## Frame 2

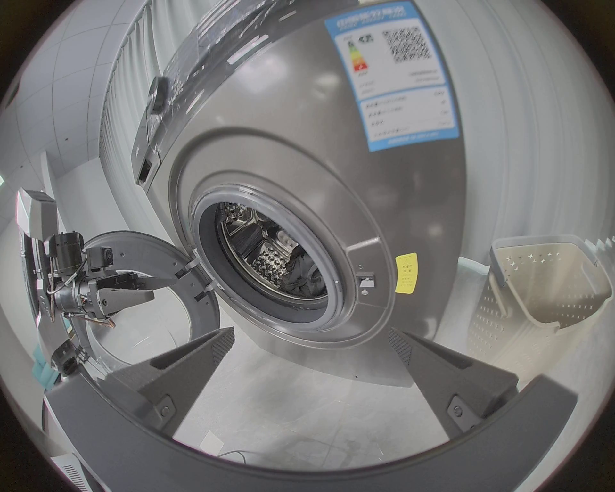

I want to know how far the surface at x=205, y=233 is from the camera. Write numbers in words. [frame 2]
twelve inches
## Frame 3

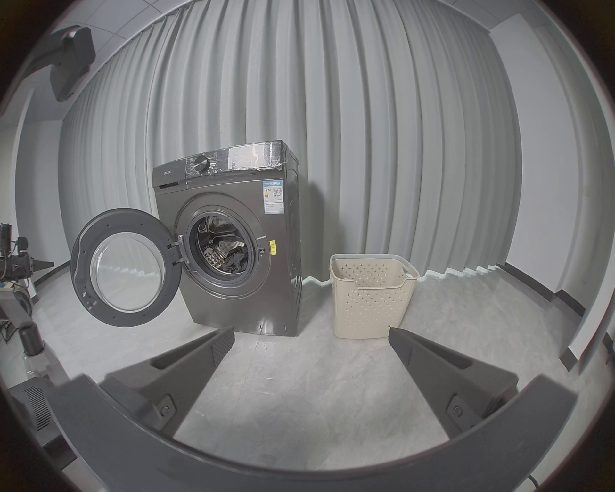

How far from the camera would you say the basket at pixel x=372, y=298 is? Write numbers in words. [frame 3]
twenty-five inches
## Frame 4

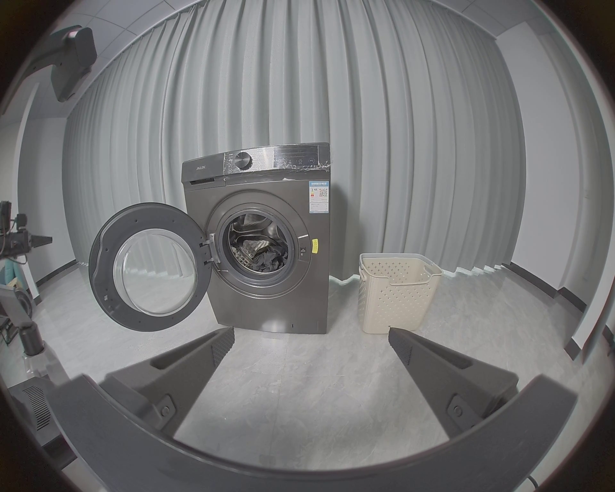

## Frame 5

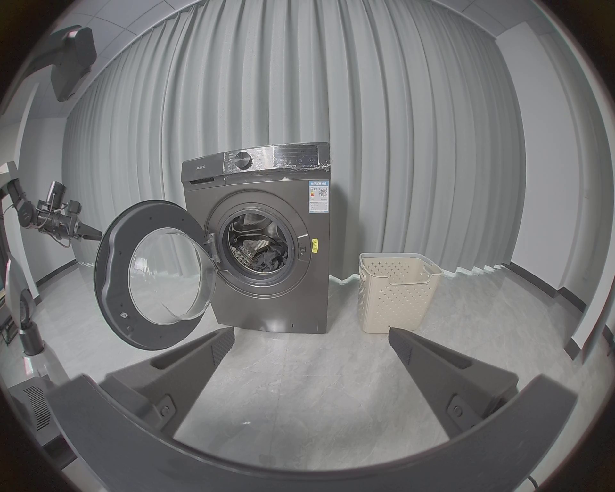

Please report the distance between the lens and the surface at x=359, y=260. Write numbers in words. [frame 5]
thirty-two inches
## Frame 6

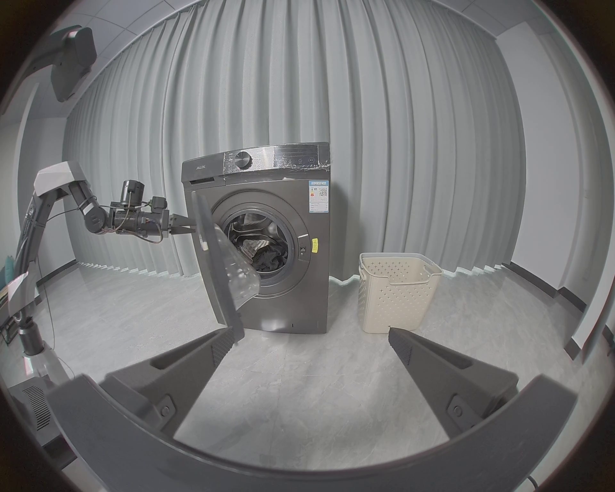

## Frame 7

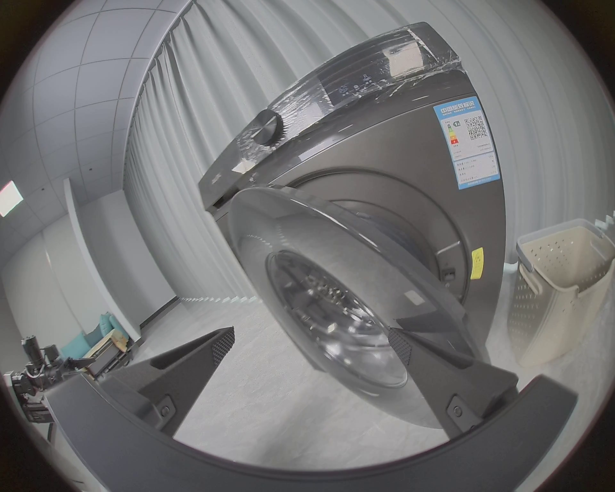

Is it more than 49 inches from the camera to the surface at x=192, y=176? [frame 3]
no
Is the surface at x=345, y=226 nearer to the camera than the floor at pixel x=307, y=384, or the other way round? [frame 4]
the floor at pixel x=307, y=384
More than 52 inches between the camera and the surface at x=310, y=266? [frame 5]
no
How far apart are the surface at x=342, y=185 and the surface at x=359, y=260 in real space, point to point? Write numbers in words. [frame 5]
twenty-one inches
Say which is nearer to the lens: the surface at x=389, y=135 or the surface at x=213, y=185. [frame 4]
the surface at x=213, y=185
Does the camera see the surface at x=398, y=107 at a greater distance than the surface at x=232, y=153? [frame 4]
yes
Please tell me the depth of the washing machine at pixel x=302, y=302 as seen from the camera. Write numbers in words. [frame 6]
twenty-eight inches
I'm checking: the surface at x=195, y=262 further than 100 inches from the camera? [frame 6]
no
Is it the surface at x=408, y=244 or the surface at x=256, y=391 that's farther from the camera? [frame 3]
the surface at x=408, y=244
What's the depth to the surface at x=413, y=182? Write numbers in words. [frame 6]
forty inches
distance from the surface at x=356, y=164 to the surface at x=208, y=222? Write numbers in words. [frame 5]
thirty-seven inches
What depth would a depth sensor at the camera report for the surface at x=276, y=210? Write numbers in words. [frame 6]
twenty-three inches
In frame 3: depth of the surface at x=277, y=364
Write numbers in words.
twenty-four inches
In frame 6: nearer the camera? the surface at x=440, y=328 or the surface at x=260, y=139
the surface at x=440, y=328
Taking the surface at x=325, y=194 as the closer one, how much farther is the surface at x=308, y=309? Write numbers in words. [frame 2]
nine inches
